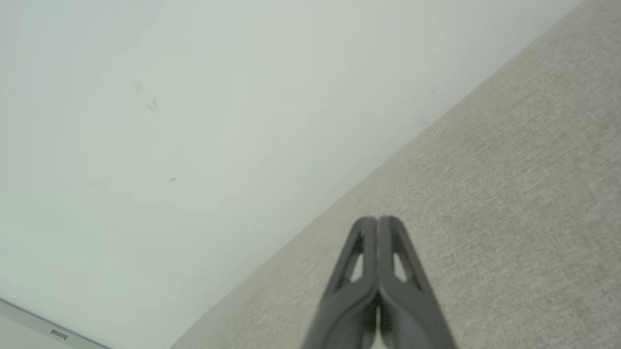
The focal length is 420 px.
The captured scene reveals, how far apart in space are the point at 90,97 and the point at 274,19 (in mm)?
316

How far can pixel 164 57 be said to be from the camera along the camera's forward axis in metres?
0.633

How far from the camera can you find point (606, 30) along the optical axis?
0.286 metres

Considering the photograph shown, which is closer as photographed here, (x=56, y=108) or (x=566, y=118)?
(x=566, y=118)

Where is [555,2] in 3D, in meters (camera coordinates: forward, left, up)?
(0.502, -0.313, 0.224)

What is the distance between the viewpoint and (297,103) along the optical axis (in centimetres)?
63.6

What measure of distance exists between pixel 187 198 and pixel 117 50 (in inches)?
10.17

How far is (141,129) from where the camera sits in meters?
0.702

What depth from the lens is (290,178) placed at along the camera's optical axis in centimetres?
71.0

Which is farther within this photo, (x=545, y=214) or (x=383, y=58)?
(x=383, y=58)

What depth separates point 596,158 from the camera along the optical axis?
21.2 centimetres

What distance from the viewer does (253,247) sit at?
806 millimetres

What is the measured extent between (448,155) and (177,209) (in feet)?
1.855

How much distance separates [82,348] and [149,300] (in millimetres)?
259

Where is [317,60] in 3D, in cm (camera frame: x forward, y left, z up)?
(59.8, -1.2, 15.9)

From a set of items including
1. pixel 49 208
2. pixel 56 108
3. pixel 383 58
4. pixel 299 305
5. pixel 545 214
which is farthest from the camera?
pixel 49 208

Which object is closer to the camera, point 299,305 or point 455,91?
point 299,305

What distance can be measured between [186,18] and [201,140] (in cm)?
18.4

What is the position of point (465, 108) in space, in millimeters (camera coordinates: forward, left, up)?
(391, -151, 66)

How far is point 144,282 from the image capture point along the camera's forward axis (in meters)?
0.904

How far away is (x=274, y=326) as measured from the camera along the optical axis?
0.398 meters

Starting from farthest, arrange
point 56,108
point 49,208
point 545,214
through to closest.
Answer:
point 49,208 > point 56,108 > point 545,214

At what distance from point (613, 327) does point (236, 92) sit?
22.66 inches
